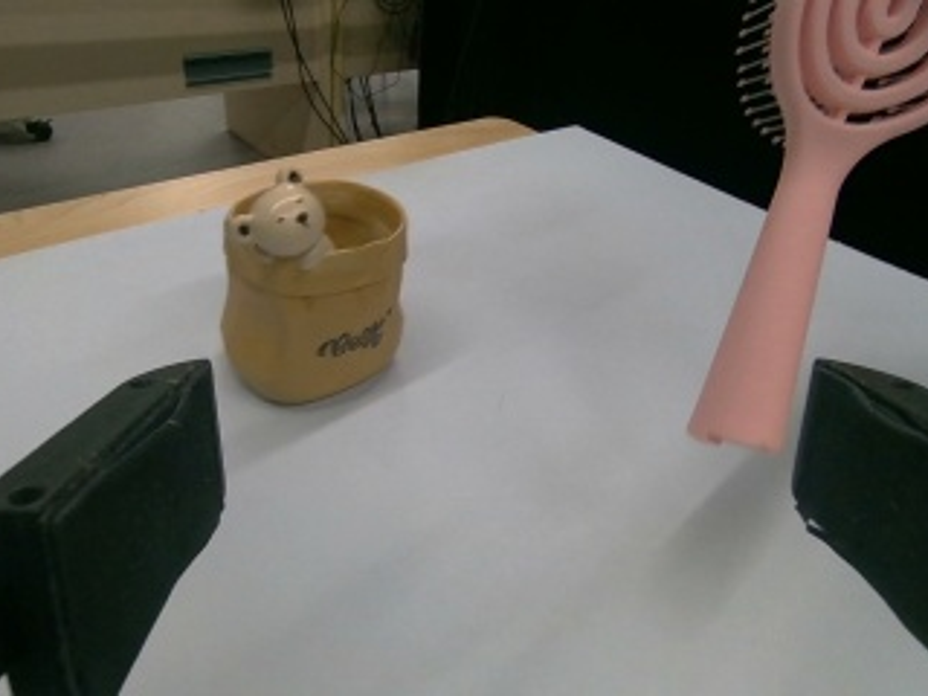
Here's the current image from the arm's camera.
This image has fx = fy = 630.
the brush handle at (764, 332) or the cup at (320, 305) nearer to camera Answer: brush handle
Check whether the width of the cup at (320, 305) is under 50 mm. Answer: nope
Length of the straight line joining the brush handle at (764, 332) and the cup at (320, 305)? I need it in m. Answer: 0.16
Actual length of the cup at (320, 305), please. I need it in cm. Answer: 10
